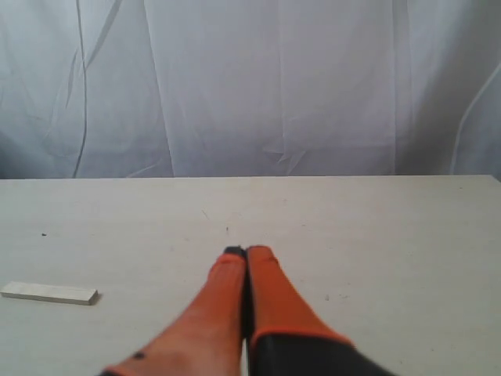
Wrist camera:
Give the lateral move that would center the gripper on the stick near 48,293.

Estimate: 22.5 cm to the left.

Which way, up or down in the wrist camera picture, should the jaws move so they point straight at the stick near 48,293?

Down from the camera's view.

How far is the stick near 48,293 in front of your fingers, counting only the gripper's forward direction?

Estimated 27.1 cm.

